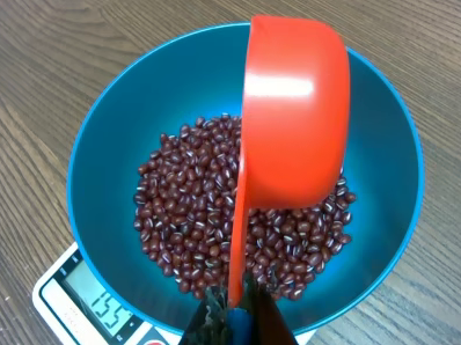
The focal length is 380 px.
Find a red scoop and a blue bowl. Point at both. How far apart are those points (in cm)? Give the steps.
Red scoop: pixel (292, 114), depth ≈ 9.9 cm
Blue bowl: pixel (101, 160), depth ≈ 20.1 cm
Offset in the image plane ≈ 9.1 cm
Depth offset = 20.1 - 9.9 = 10.2 cm
Distance = sqrt(offset in the image plane^2 + depth offset^2) = sqrt(9.1^2 + 10.2^2) = 13.7 cm
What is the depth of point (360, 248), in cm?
20.1
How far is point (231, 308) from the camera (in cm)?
7.8
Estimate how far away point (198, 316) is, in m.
0.076
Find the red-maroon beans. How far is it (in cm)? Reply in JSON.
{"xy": [194, 218], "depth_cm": 21.2}
